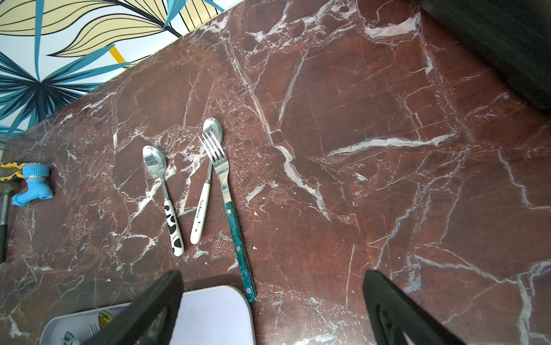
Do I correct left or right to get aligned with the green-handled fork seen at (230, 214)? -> I'm going with left.
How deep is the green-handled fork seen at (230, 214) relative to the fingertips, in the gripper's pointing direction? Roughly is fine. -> The green-handled fork seen at (230, 214) is 14 centimeters ahead.
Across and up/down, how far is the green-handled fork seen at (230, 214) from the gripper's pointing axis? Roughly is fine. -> To line the gripper up with the green-handled fork seen at (230, 214) in its own frame, it should move 6 centimeters left and 8 centimeters down.
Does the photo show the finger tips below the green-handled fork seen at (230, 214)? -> Yes.
